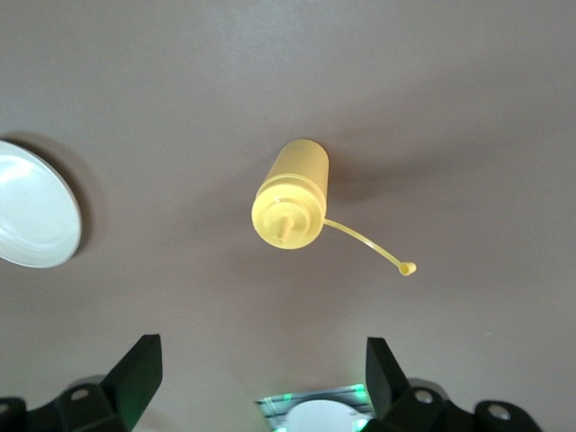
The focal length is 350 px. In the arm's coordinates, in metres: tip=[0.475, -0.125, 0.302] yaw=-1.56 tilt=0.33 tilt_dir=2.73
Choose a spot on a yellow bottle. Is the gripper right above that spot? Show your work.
Yellow bottle: pixel (289, 209)
Going straight down, the gripper lands at: (297, 224)
Error right in the picture ≈ -0.007 m
Error up in the picture ≈ 0.013 m
Picture right, in the arm's axes = (cos(yaw), sin(yaw)) = (cos(-1.56), sin(-1.56)) = (0.011, -1.000)
Picture up, in the arm's axes = (-sin(yaw), cos(yaw)) = (1.000, 0.011)
Move = error right × picture right + error up × picture up = -0.007 × (0.011, -1.000) + 0.013 × (1.000, 0.011) = (0.013, 0.007) m
New position = tip + move = (0.475, -0.125) + (0.013, 0.007) = (0.488, -0.118) m
Length of the move = √(0.013² + 0.007²) = 0.015 m
Lined up (within 0.02 m)? 0.015 < 0.02, so yes
